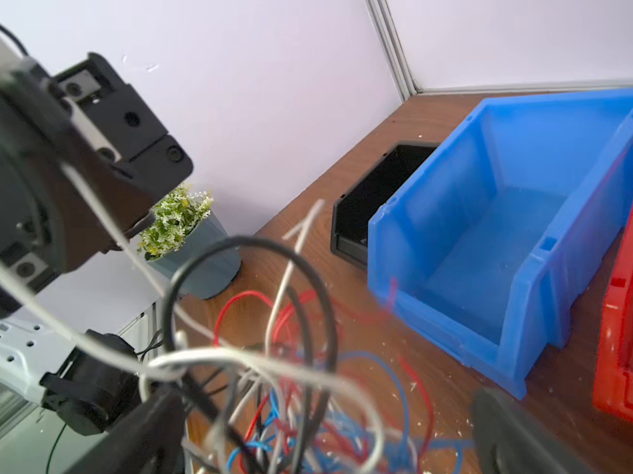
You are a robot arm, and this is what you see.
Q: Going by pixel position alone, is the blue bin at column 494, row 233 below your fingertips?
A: no
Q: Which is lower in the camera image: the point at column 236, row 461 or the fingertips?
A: the point at column 236, row 461
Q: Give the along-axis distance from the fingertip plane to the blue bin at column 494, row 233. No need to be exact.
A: 11 inches
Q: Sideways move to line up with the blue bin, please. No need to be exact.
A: right by 8 inches
